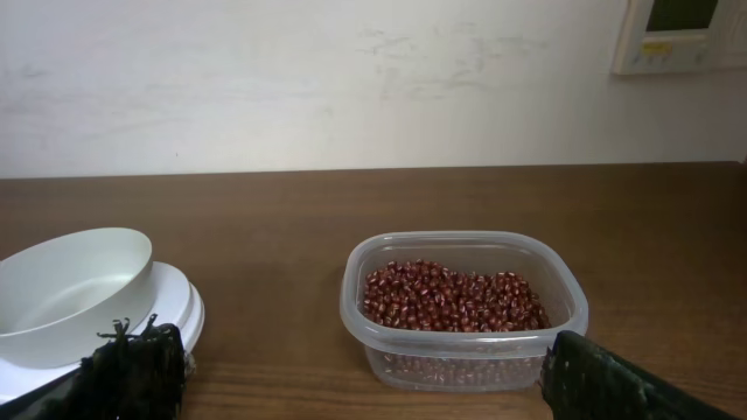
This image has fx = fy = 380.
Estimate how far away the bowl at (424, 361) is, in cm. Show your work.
Real size ≈ 15.5 cm
Edge pixels: (341, 311), (587, 311)
Size in pixels = 587 - 341 = 246 px
Distance = focal length * real size / size in pixels = 380 * 15.5 / 246 = 23.9 cm
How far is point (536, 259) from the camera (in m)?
0.292
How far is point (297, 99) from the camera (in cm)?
58.1
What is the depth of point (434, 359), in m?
0.239
